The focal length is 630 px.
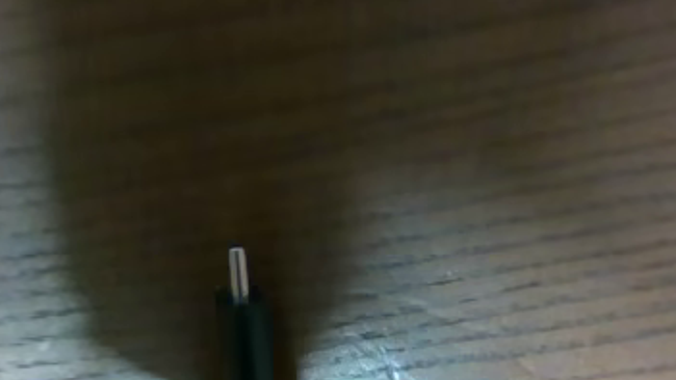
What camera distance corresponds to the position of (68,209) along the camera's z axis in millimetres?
84

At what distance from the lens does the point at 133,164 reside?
84 mm

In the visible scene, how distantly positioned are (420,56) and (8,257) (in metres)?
0.065

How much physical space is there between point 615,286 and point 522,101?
1.31 inches

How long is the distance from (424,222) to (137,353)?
1.88 inches

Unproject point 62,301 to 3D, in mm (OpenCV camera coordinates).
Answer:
(-41, 17, 88)

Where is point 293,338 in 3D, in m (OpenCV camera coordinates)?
(-0.007, 0.023, 0.095)

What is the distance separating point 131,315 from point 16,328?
1.8 centimetres

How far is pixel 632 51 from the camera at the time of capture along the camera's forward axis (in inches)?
3.54

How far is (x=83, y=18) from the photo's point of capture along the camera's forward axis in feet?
0.255

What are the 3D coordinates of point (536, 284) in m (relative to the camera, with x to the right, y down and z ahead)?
(0.029, 0.014, 0.099)

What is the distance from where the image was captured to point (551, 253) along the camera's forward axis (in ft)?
0.320

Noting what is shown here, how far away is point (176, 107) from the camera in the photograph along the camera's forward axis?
0.271 ft

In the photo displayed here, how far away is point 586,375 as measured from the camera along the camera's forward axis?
105mm

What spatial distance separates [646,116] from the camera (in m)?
0.093

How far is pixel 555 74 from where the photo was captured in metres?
0.089

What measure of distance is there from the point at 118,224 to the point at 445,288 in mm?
49
